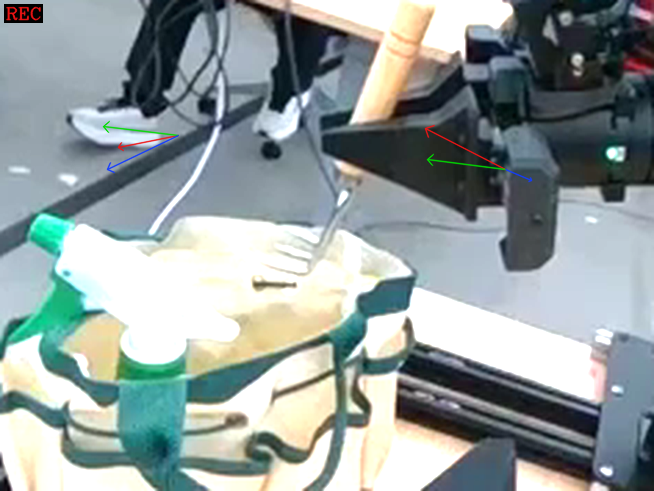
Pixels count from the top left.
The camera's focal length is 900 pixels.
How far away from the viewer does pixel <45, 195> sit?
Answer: 106.1 inches.
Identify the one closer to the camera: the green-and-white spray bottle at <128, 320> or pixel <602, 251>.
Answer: The green-and-white spray bottle at <128, 320>.
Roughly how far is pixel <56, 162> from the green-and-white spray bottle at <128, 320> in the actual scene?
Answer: 101.4 inches.
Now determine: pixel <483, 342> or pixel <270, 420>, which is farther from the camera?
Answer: Pixel <483, 342>.
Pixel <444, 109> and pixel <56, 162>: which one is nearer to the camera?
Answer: Pixel <444, 109>.
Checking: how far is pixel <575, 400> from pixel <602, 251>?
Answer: 102.0 inches.
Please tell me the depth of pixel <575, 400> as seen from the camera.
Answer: 25.6 inches.
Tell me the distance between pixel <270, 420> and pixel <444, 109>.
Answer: 6.6 inches.
